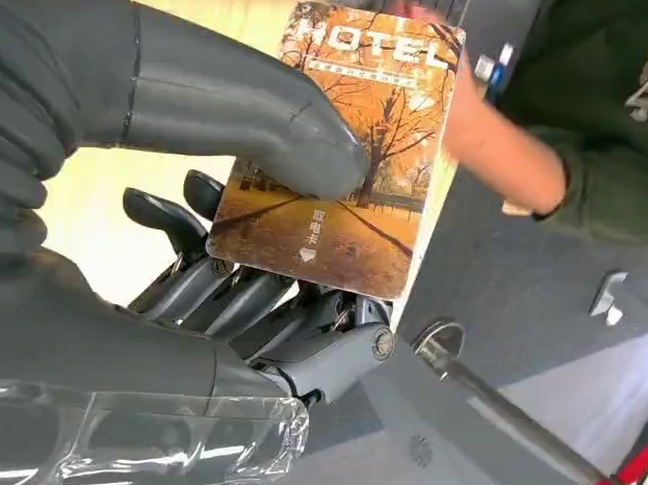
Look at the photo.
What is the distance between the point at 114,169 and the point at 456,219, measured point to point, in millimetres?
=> The distance is about 1577 mm.
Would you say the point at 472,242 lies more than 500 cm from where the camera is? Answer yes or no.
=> no
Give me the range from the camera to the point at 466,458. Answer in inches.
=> Depth: 45.3 in.
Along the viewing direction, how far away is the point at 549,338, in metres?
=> Estimated at 2.749 m.
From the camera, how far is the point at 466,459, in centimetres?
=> Close to 115.1 cm.
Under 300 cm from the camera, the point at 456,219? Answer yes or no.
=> yes
